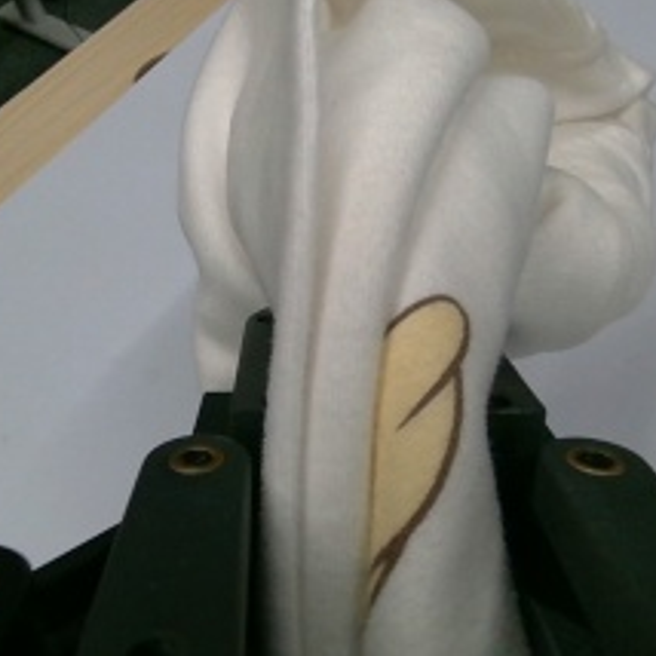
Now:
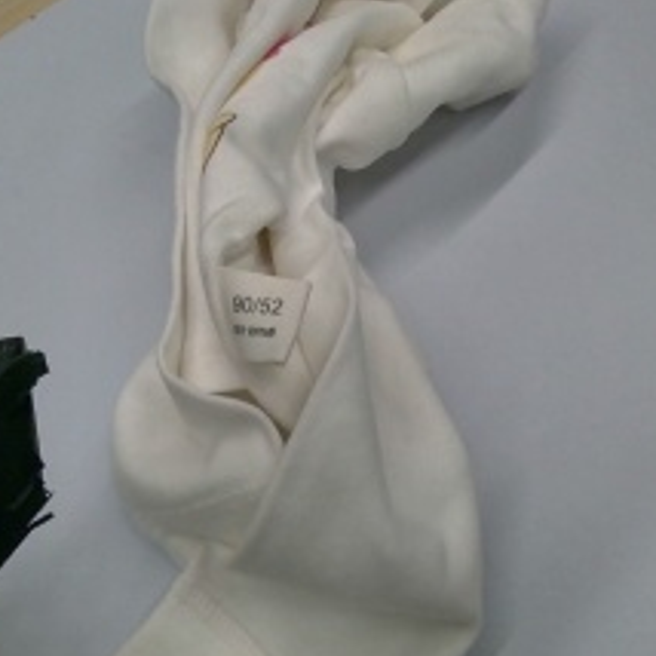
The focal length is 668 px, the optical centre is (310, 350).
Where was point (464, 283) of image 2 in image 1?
hidden
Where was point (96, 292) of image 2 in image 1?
hidden
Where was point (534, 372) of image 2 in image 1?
hidden
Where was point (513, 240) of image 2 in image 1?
hidden
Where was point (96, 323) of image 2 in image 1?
hidden
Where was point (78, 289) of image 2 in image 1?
hidden
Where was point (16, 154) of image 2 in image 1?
out of view
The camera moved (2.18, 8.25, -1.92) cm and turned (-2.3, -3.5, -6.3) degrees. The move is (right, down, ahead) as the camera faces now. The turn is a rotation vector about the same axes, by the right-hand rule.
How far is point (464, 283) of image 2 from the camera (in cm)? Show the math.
Match in image 1: hidden, so can't triangulate
Depth by eye: about 23.3 cm
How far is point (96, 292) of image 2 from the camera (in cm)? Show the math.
Match in image 1: hidden, so can't triangulate
Depth by eye: about 25.4 cm
